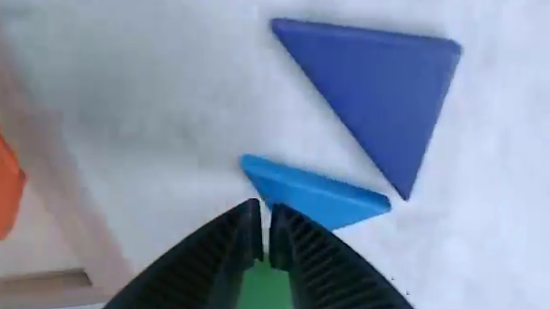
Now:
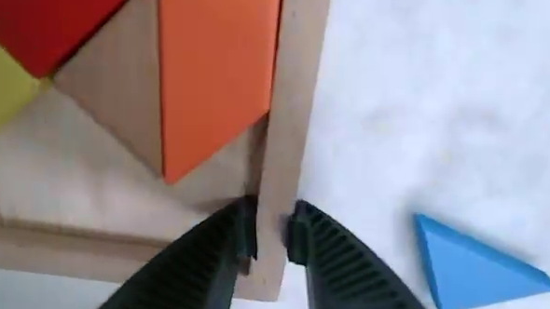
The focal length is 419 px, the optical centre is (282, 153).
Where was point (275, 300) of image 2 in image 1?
hidden
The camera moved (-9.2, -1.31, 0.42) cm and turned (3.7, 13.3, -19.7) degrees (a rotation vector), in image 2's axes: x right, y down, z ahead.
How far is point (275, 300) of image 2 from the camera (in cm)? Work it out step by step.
Match in image 1: hidden, so can't triangulate
Estimated depth ~ 13.1 cm
